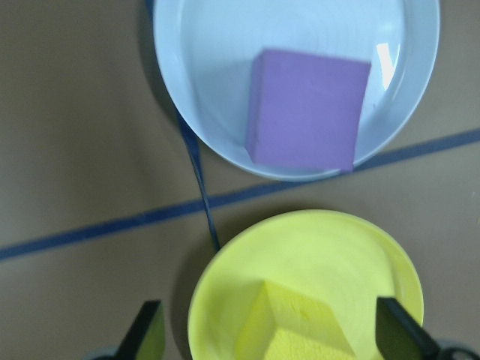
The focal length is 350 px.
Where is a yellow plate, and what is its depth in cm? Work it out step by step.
Position in the image: (330, 256)
Edge pixels: (197, 285), (420, 285)
Size in the image = 420 - 197 = 223 px
Actual size: about 17.5 cm
Distance = focal length * actual size / size in the image = 350 * 17.5 / 223 = 27.5 cm
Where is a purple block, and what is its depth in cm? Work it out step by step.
Position in the image: (307, 108)
Edge pixels: (297, 167), (313, 55)
Size in the image = sqrt((313 - 297)^2 + (167 - 55)^2) = 113 px
Actual size: about 5.9 cm
Distance = focal length * actual size / size in the image = 350 * 5.9 / 113 = 18.3 cm
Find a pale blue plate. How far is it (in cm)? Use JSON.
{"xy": [225, 44], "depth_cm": 24.0}
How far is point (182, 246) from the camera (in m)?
0.271
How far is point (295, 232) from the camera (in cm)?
27.2
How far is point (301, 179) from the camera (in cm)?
25.6
